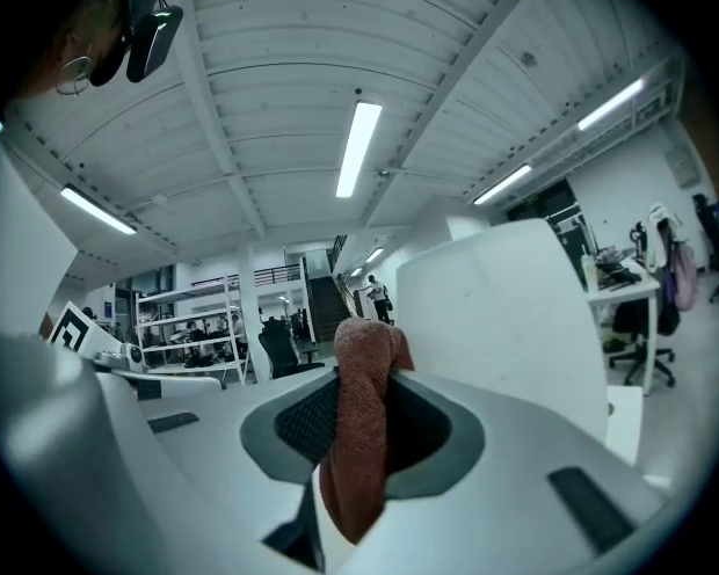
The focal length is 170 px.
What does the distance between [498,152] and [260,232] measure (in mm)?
4154

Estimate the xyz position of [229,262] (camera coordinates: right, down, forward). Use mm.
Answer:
(-4073, -761, 4728)

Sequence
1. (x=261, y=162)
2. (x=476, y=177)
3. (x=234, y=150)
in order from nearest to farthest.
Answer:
1. (x=234, y=150)
2. (x=261, y=162)
3. (x=476, y=177)

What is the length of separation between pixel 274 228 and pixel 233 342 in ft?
6.938

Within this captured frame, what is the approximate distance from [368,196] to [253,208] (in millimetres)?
1861

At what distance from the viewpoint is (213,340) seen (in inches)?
83.67

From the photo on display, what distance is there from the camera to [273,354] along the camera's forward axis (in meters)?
1.978

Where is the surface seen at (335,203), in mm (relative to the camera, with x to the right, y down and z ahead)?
(-414, -1448, 2824)

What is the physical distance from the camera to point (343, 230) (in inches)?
134.66

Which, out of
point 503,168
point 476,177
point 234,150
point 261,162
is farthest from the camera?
point 476,177

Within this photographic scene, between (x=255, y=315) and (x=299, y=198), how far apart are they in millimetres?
2072

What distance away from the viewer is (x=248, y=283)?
9.177 ft

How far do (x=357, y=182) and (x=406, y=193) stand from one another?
3.160 feet

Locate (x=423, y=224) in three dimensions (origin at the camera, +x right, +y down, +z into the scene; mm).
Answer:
(1400, -1378, 3544)

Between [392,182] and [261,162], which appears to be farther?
[392,182]

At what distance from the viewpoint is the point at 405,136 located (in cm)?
163.1

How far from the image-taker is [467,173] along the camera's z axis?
7.863ft

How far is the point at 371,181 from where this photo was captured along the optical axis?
242.3cm

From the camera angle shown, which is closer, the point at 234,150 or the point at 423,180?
the point at 234,150

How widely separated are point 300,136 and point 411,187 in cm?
194.6

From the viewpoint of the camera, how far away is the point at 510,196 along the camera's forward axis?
2.868m

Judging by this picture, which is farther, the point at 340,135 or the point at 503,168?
the point at 503,168

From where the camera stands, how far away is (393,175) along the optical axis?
83.80 inches
